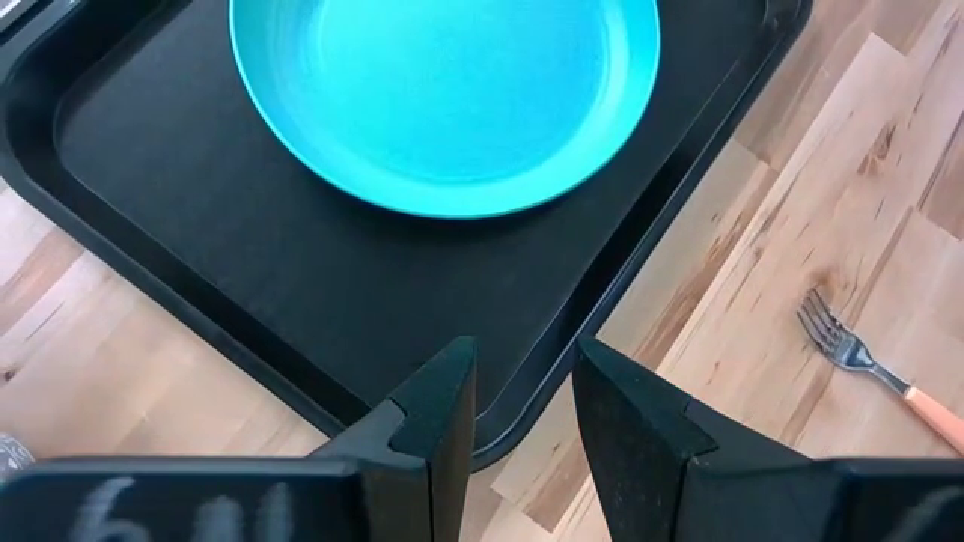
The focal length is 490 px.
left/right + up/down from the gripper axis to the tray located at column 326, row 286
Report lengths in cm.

Go 10.4 centimeters left and 4.8 centimeters down.

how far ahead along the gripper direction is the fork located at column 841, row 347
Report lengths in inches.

7.4 inches more.

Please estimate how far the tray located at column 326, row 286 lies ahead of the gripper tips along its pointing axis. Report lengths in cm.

Around 16.9 centimeters forward.

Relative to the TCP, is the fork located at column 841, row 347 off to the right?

Yes

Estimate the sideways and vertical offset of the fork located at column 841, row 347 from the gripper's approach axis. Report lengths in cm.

Go 22.3 centimeters right and 9.7 centimeters down.

